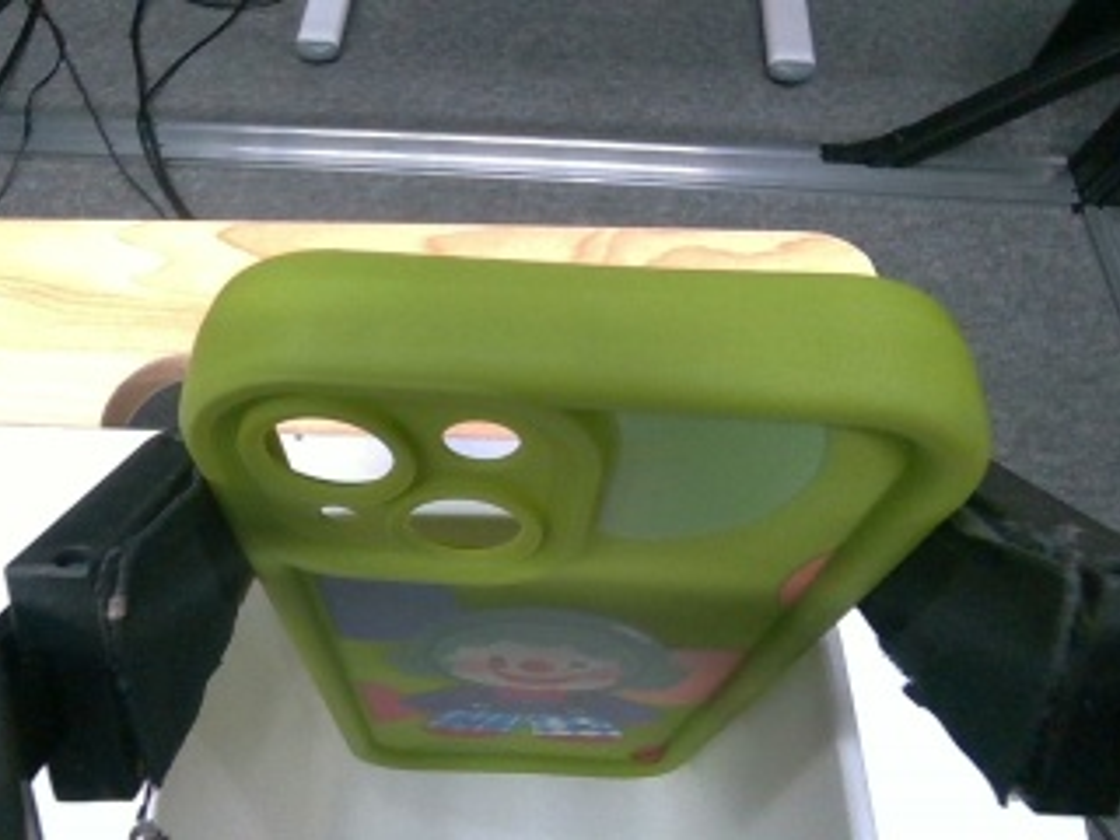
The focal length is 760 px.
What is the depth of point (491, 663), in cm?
11.5
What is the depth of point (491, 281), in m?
0.062
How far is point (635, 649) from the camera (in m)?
0.101
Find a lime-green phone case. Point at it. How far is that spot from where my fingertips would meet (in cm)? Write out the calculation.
Where the fingertips would meet: pixel (527, 476), depth: about 11.2 cm
Lime-green phone case: pixel (677, 446), depth: about 6.6 cm
Ahead = object depth - fingertip depth = 6.6 - 11.2 = -4.6 cm
Right of the fingertips: about 0.9 cm
Down from the fingertips: about -0.6 cm
Distance = sqrt(ahead^2 + right^2 + down^2) = sqrt((-4.6)^2 + 0.9^2 + (-0.6)^2) = 4.7 cm
